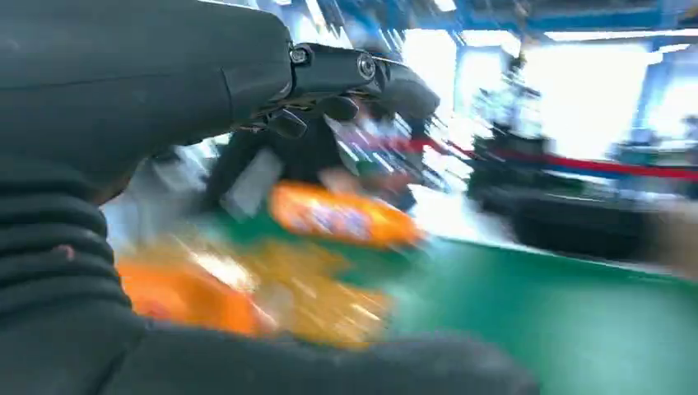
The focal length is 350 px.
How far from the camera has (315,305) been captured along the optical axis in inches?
16.92

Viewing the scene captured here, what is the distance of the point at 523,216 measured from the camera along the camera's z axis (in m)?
0.736

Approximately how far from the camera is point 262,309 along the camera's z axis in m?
0.407

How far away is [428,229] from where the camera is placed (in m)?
0.849

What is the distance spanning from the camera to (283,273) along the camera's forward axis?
0.532m

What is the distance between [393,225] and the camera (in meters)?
0.658

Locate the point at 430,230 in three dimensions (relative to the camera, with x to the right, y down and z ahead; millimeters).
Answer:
(185, 74, 838)

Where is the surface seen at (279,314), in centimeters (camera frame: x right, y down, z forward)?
(-8.4, 13.1, 40.0)

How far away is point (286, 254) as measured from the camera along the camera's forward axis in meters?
0.618

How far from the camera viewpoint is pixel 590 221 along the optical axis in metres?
0.687

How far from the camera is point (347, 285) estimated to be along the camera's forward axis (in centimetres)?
50.0

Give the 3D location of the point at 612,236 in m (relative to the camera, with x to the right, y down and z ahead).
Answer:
(0.505, 0.072, 0.678)
